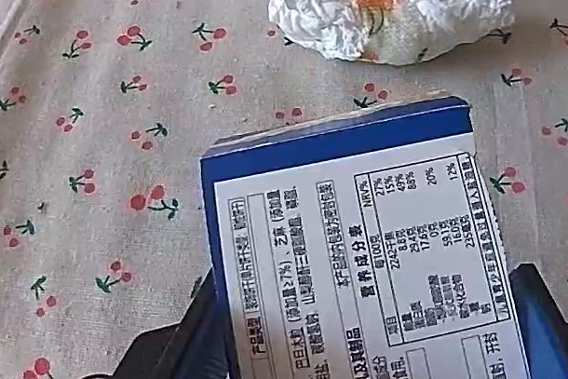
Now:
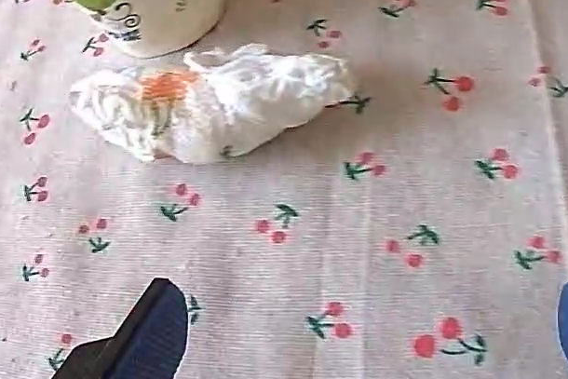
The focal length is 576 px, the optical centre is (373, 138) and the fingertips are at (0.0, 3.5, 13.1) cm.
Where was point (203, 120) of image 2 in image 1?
[410, 26]
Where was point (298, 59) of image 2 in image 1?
out of view
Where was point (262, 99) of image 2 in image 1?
[455, 15]
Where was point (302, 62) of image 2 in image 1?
out of view
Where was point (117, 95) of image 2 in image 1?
[336, 1]
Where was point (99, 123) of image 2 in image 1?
[317, 22]
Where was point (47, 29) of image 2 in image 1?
out of view
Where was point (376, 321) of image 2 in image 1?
[541, 181]
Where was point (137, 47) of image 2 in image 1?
out of view
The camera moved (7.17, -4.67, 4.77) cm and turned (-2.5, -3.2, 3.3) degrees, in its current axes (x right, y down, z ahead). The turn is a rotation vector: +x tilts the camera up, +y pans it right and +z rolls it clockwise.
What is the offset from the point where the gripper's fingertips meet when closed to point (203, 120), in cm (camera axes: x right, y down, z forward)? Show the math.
In image 1: (410, 26)
Lens distortion: small
With the camera's turn undone = (410, 26) rotated by (2.5, 3.2, -3.3) degrees = (436, -4)
Parallax in x = 436 - 203 = 233 px
Pixels from centre = 436 - 373 = 63 px
Depth = (focal length * move right - pixels from centre * move ahead) / parallax = (576 * 7.17 - 63 * 4.77) / 233 = (4129.92 - 300.51) / 233 = 3829.41 / 233 = 16.4 cm
Right of the camera: about -5.0 cm
Down from the camera: about -0.5 cm
Offset = (right, down, depth) - fingertips = (-5.0, -0.5, 16.4) - (0.0, 3.5, 13.1) = (-5.0, -4.0, 3.3) cm
Between the fingers? no
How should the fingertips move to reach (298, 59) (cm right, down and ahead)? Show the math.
In image 1: out of view, so can't triangulate
Depth by eye: about 15.9 cm
Right of the camera = (x - centre x) * depth / focal length = (298 - 373) * 15.9 / 576 = -2.1 cm
Down from the camera = (y - centre y) * depth / focal length = (59 - 138) * 15.9 / 576 = -2.2 cm
Offset = (right, down, depth) - fingertips = (-2.1, -2.2, 15.9) - (0.0, 3.5, 13.1) = (-2.1, -5.7, 2.8) cm
Between the fingers? no
